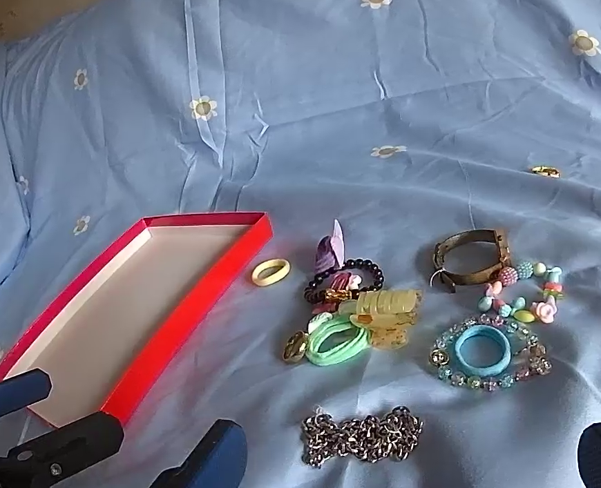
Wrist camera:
need distance the surface at [122, 339] to the surface at [379, 315]
Report lengths in cm. A rough figure will do.
Answer: The actual distance between the surface at [122, 339] and the surface at [379, 315] is close to 25 centimetres.
Compute the depth of the surface at [122, 339] in camera coordinates. Report lengths in cm. A rough figure will do.
Answer: The camera sees the surface at [122, 339] at a depth of 37 centimetres.
closer one? the surface at [546, 310] / the surface at [386, 49]
Answer: Checking the surface at [546, 310] against the surface at [386, 49], the one with less depth is the surface at [546, 310].
Estimate depth: the surface at [264, 51]. Report lengths in cm. A rough figure will do.
Answer: The surface at [264, 51] appears at a camera distance of 65 centimetres.
